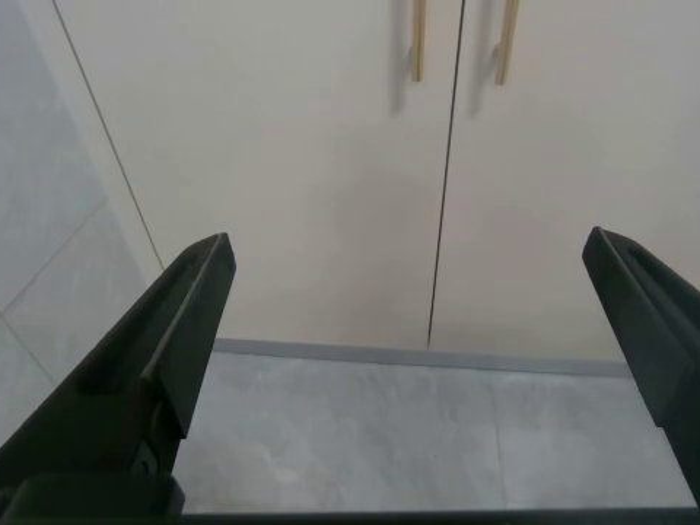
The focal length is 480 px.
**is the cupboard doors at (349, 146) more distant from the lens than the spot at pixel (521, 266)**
no

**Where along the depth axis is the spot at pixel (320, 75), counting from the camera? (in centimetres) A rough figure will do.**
50 cm or so.

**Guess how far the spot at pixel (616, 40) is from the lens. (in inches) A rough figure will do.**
Estimated at 17 in.

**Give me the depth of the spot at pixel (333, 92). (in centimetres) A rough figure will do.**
Estimated at 51 cm.

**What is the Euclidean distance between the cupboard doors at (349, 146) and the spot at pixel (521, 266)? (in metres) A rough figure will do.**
About 0.28 m.

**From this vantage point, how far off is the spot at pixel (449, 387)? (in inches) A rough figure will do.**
I'd say 33 in.

